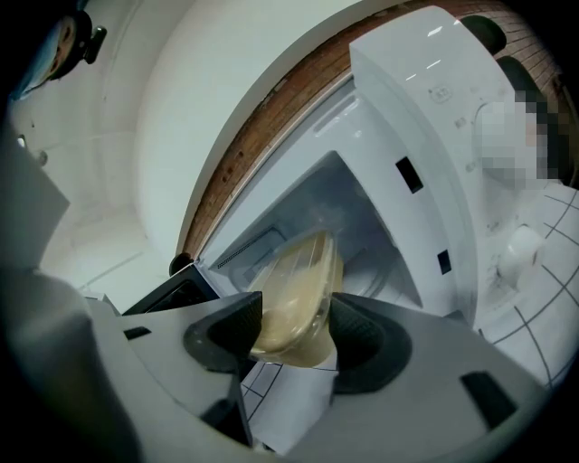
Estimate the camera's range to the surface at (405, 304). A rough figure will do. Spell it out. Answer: twelve centimetres
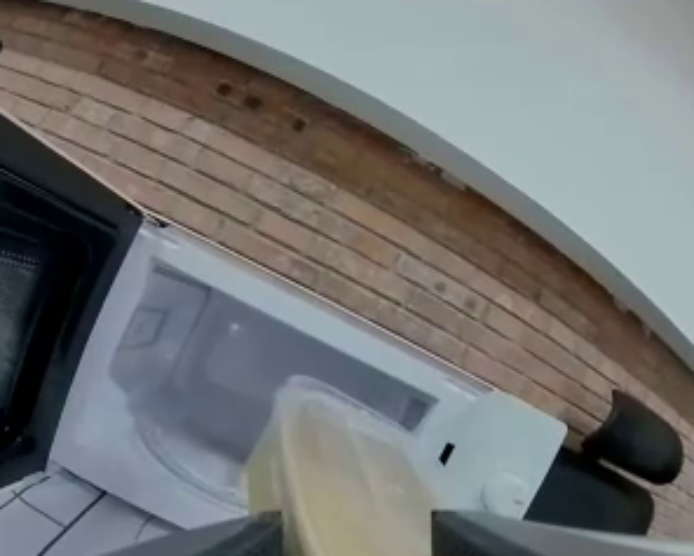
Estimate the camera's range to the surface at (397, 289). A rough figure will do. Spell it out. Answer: seventy-seven centimetres
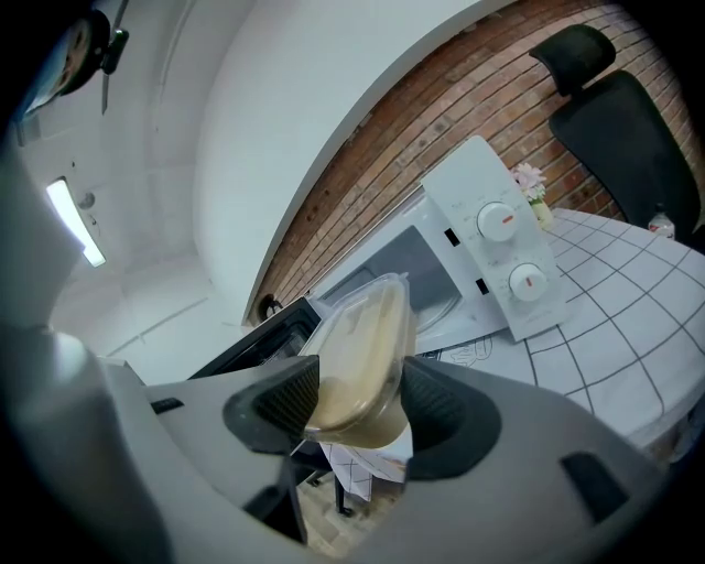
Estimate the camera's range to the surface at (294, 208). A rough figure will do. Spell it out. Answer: eighty centimetres
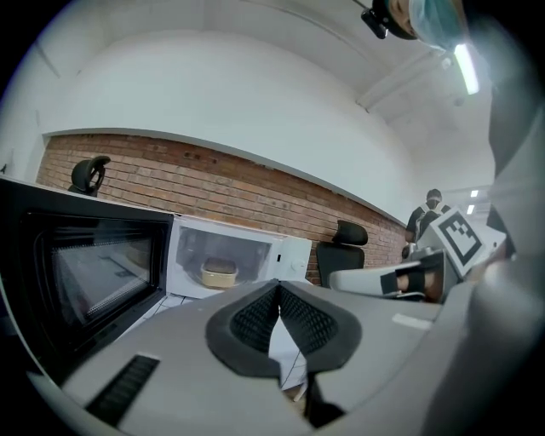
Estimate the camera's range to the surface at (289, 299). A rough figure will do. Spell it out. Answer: nine centimetres
